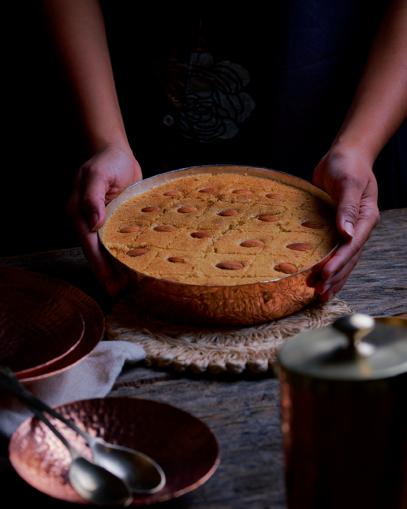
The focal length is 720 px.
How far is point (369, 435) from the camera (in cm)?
45.2
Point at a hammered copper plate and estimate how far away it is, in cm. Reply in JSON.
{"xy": [122, 429], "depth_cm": 56.1}
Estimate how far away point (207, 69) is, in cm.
100.0
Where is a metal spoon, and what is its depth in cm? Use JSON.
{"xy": [91, 475], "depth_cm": 51.8}
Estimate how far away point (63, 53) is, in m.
1.011
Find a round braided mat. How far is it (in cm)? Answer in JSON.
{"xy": [214, 341], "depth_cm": 70.2}
